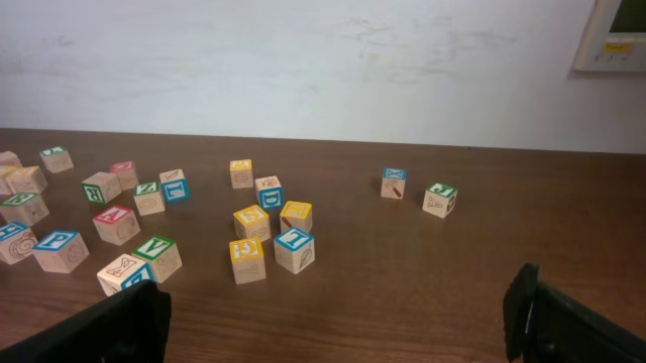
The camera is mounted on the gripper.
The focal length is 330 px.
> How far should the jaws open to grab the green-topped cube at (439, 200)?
about 3.8 cm
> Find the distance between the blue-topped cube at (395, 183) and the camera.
about 45.3 cm
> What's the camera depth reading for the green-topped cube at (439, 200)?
about 41.3 cm
